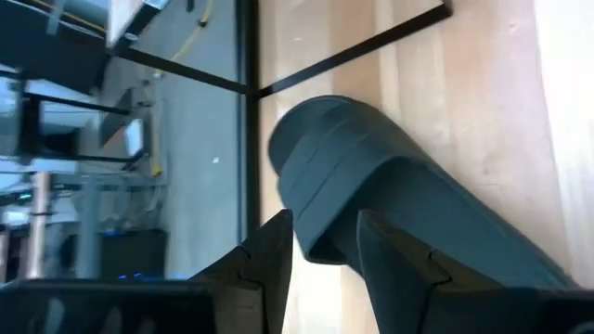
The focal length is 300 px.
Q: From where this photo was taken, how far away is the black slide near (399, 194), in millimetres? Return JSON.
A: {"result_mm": 189}
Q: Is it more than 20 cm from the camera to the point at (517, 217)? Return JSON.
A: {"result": false}
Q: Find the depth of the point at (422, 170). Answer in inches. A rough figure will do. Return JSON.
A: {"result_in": 7}
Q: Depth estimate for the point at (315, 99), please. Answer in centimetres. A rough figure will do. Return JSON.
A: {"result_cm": 24}
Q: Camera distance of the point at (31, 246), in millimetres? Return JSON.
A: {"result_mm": 2207}
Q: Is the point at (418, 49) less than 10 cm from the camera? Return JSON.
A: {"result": false}
